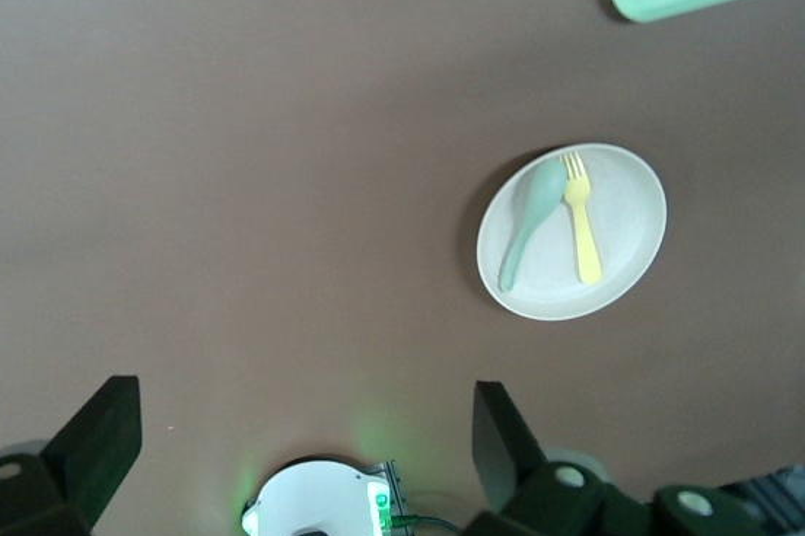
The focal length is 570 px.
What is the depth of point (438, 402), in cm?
67.0
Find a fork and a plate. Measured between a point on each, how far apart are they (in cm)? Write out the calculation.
Fork: pixel (579, 185), depth ≈ 55.5 cm
Plate: pixel (627, 197), depth ≈ 57.8 cm
Gap in the image plane ≈ 6.1 cm
Depth gap = 57.8 − 55.5 = 2.3 cm
Distance = √(gap in the image plane² + depth gap²) = √(6.1² + 2.3²) = 6.5 cm
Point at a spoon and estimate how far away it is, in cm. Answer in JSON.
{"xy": [547, 179], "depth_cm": 54.7}
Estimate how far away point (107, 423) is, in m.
0.13
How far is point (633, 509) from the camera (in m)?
0.10
